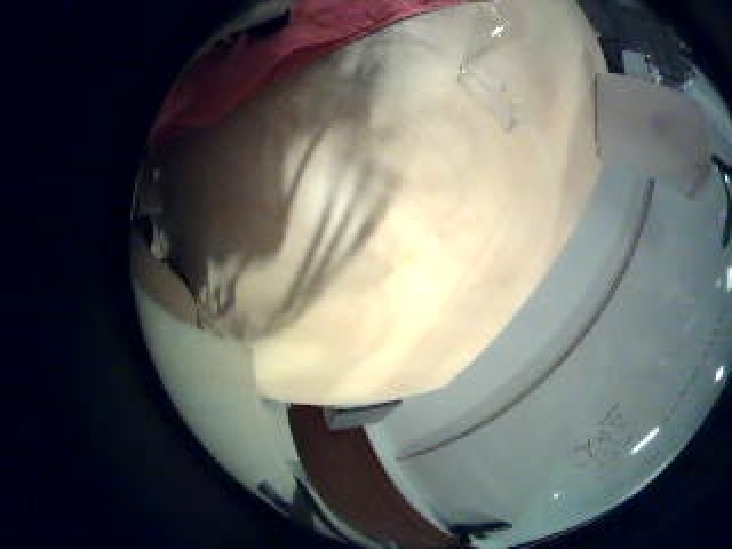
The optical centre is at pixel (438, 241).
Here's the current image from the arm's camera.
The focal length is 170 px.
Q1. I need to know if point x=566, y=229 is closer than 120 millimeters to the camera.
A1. No.

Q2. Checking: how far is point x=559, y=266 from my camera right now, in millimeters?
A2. Approx. 620 millimeters.

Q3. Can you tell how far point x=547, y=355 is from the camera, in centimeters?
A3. Approx. 52.1 centimeters.

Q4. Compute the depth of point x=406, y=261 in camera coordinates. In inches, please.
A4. Approx. 4.2 inches.

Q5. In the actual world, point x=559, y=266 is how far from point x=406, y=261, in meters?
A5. Approx. 0.736 meters.

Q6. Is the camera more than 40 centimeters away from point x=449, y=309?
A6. No.

